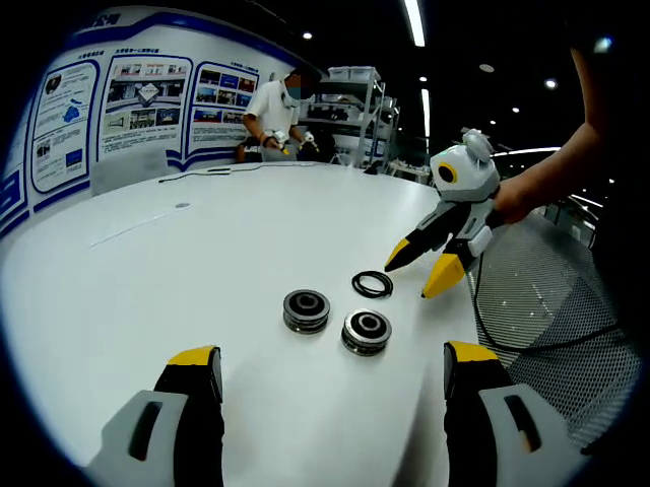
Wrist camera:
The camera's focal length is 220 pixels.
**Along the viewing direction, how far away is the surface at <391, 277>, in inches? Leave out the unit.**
10.9

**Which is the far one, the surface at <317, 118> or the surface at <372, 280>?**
surface at <317, 118>

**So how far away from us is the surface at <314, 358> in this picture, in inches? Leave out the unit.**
6.1

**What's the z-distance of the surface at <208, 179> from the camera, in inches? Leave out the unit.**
28.4

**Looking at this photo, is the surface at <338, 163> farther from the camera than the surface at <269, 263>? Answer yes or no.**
Yes.

